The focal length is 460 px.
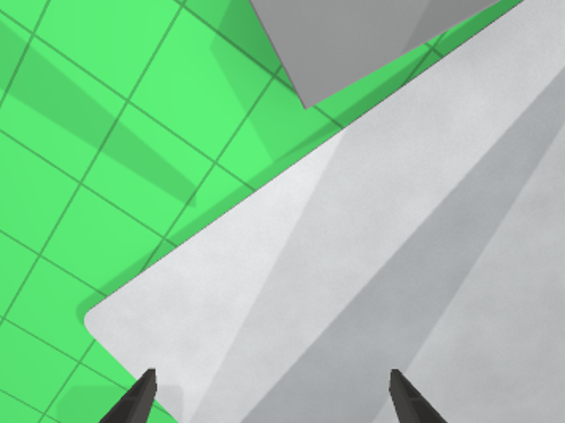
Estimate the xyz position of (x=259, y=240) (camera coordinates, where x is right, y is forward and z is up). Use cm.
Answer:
(-1.1, 21.8, -1.4)

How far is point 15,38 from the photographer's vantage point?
0.197 meters

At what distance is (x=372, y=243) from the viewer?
217mm

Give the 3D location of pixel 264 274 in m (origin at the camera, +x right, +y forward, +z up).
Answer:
(-0.009, 0.224, -0.032)

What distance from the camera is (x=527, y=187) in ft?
0.679

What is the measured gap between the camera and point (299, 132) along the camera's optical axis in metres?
0.206

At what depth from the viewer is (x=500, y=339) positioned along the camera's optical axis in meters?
0.230

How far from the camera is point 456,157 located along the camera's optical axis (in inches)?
8.02

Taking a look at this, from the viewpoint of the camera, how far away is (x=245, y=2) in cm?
19.1

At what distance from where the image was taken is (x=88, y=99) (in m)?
0.204

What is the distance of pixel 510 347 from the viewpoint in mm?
232

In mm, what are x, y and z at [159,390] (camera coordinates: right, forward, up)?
(-68, 247, -100)
